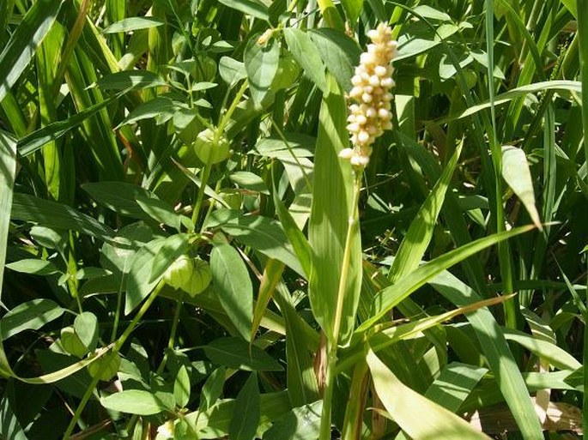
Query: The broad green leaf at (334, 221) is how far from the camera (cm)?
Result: 82.1 centimeters
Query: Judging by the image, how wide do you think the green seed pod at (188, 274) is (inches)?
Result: 1.0 inches
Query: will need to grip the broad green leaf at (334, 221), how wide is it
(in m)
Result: 0.027 meters
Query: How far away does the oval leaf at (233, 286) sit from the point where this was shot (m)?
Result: 0.783 meters
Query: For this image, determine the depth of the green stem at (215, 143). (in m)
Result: 0.821 meters
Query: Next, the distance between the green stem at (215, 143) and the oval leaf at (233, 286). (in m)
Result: 0.090 meters
